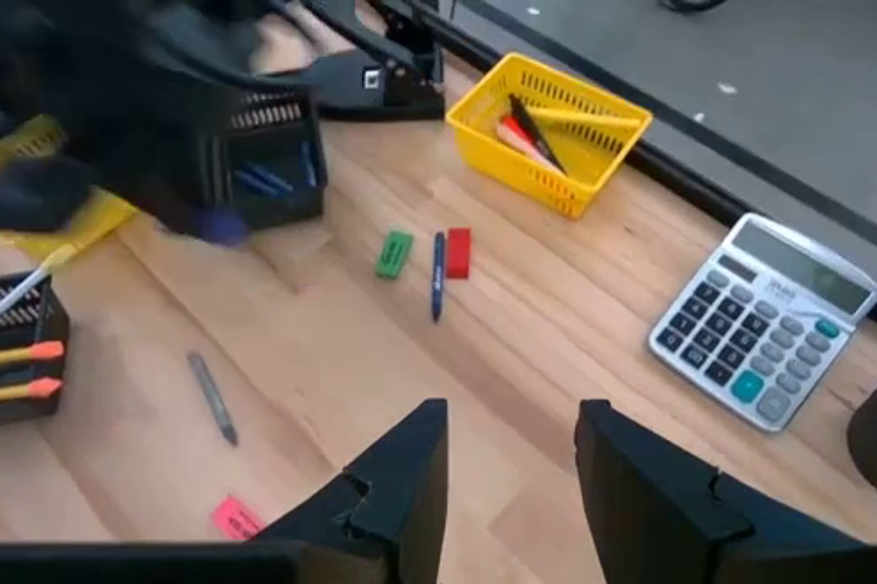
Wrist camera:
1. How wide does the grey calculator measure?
Maybe 11.8 cm.
